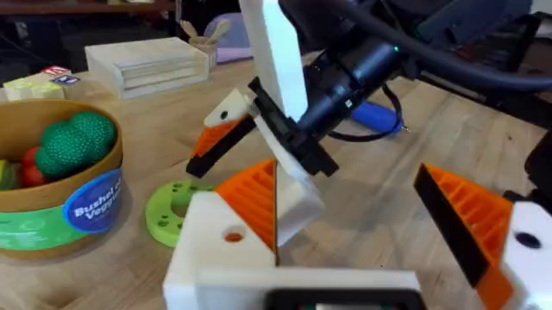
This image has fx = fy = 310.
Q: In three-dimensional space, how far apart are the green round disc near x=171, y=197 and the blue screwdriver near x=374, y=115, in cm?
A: 39.7 cm
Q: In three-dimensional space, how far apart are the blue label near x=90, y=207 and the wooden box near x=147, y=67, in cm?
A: 35.5 cm
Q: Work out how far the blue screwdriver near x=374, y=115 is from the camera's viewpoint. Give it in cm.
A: 57.8 cm
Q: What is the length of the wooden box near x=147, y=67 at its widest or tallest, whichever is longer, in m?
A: 0.208 m
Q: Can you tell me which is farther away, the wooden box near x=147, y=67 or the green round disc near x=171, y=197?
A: The wooden box
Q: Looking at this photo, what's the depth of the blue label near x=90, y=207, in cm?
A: 26.8 cm
